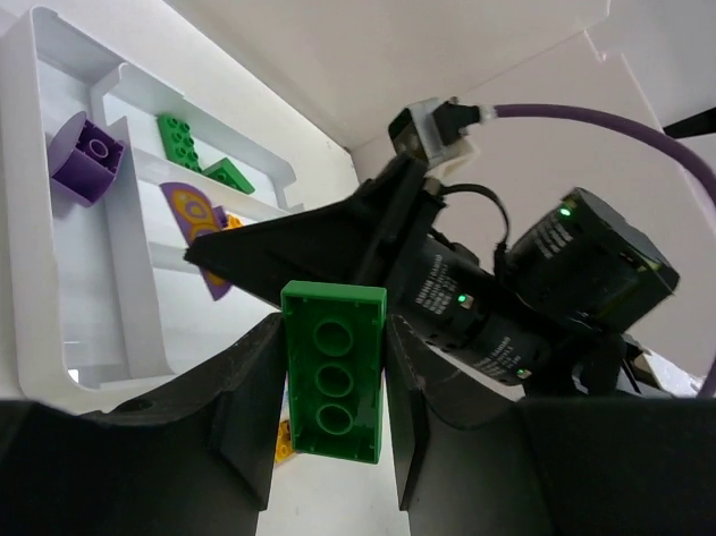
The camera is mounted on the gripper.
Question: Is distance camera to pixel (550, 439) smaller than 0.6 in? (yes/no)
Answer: No

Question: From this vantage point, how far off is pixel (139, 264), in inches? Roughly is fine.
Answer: About 12 in.

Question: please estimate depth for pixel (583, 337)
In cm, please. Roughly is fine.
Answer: 25 cm, roughly.

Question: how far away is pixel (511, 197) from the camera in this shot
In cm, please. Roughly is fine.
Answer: That's 85 cm.

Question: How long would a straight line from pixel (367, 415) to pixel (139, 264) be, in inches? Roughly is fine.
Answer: I'd say 9 in.

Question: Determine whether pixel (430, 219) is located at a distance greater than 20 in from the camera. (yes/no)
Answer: No

